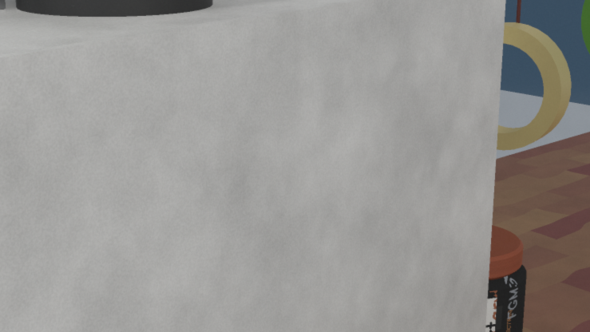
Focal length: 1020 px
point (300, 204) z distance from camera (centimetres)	41
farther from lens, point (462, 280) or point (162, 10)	point (462, 280)
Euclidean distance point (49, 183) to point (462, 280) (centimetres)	30
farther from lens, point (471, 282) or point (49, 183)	point (471, 282)
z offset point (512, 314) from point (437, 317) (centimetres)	10
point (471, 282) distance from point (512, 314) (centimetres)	9
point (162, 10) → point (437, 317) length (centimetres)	24
